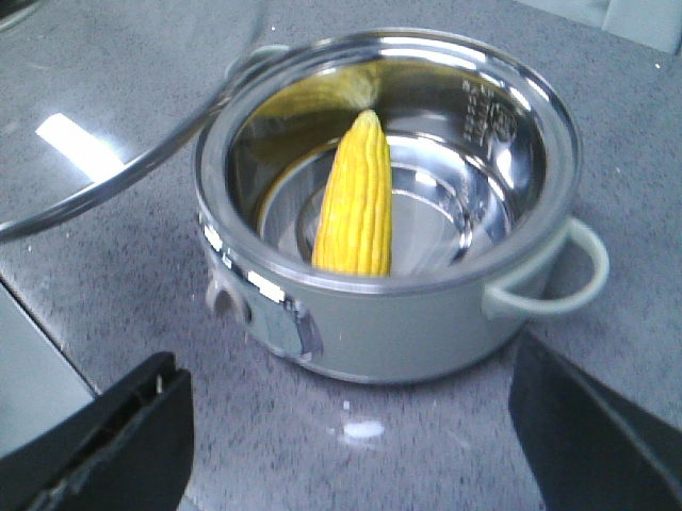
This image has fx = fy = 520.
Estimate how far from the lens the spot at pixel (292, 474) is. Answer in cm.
34.2 centimetres.
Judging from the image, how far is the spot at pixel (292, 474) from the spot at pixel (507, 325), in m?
0.167 metres.
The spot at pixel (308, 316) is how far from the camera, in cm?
28.7 centimetres.
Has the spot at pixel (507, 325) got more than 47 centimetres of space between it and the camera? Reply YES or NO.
NO.
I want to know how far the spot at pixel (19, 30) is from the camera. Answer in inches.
28.1 inches.
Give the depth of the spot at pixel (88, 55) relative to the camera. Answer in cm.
66.3 centimetres.
